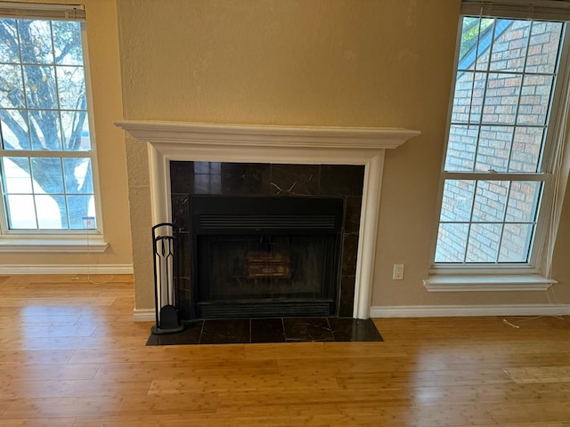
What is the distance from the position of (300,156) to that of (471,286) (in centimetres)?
157

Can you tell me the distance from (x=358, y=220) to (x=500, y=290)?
1.23 m

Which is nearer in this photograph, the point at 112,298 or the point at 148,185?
the point at 148,185

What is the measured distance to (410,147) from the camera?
2303mm

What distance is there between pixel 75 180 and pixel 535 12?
359cm

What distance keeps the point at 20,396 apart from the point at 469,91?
3096mm

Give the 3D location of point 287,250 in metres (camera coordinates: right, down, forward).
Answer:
(0.02, 0.26, 2.48)

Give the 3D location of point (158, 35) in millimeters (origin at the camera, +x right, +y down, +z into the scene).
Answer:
(-714, -1005, 2018)

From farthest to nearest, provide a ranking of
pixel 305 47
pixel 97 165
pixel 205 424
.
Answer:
pixel 97 165 > pixel 305 47 > pixel 205 424

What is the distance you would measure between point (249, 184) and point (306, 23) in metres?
1.00

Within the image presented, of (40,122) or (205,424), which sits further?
(40,122)

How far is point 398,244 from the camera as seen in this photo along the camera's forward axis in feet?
8.05

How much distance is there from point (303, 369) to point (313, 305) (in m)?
0.58

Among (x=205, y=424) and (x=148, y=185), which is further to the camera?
(x=148, y=185)

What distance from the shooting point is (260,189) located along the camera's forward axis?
227 cm

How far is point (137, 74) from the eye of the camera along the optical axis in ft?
6.75

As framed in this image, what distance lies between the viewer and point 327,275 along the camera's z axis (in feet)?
8.27

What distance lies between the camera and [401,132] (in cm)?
208

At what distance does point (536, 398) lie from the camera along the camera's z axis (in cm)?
187

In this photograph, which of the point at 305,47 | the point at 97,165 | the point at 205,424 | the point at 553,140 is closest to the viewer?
the point at 205,424

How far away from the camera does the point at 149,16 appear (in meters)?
1.99

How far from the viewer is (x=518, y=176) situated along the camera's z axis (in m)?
2.53

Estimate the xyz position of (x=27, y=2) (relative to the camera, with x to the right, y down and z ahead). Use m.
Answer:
(-1.85, -1.52, 2.58)
